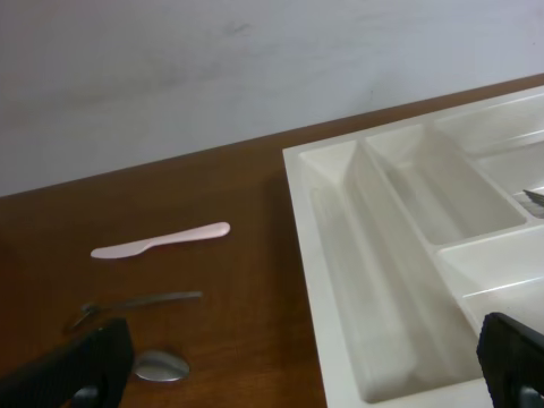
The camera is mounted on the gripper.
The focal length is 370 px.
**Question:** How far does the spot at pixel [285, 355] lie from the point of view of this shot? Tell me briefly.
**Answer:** Maybe 28 cm.

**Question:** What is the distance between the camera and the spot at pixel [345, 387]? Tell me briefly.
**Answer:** About 19 cm.

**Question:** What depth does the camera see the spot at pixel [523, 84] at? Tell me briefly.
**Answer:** Around 54 cm.

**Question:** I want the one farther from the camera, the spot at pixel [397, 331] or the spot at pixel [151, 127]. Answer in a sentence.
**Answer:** My answer is the spot at pixel [151, 127].

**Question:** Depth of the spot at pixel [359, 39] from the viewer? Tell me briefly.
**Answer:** Somewhere near 54 cm.

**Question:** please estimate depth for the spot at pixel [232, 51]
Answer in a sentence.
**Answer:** The depth is 55 cm.

